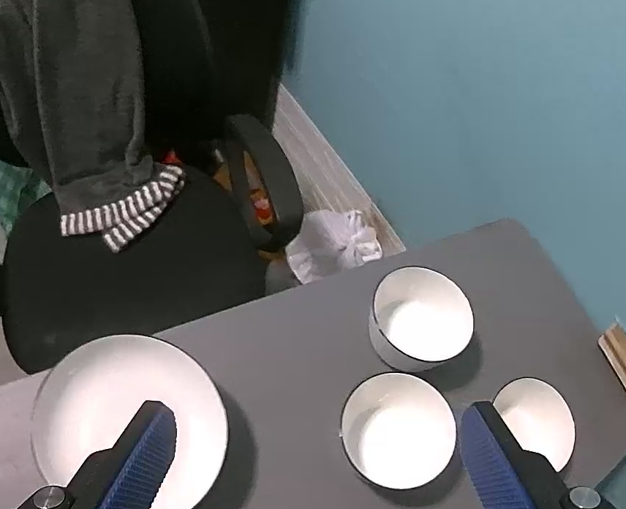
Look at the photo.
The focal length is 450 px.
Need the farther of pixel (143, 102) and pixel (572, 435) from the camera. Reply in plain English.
It would be pixel (143, 102).

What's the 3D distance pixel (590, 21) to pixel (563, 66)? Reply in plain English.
It's about 7.4 cm.

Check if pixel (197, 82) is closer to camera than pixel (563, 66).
no

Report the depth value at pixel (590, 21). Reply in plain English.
The depth is 40.7 cm.

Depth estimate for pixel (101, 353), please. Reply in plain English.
Maybe 37.8 cm.

